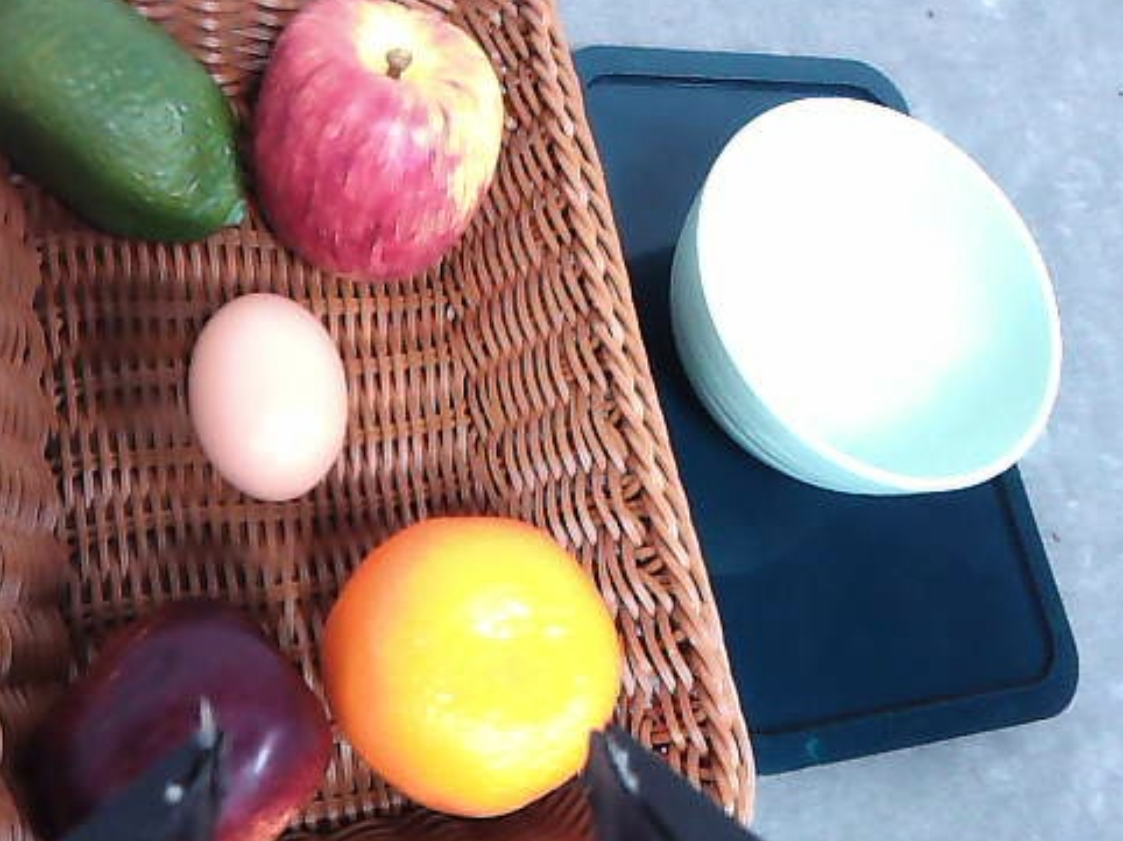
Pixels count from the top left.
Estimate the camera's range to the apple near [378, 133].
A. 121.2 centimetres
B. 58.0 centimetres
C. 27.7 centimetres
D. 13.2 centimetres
C
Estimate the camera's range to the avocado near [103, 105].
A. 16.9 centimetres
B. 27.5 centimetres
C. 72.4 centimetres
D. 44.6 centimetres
B
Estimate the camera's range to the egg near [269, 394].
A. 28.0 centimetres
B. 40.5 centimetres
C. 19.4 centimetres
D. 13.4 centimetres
A
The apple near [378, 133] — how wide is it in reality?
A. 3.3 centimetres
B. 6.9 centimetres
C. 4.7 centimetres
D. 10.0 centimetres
B
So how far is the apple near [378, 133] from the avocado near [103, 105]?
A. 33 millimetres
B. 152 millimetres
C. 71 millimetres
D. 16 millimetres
C
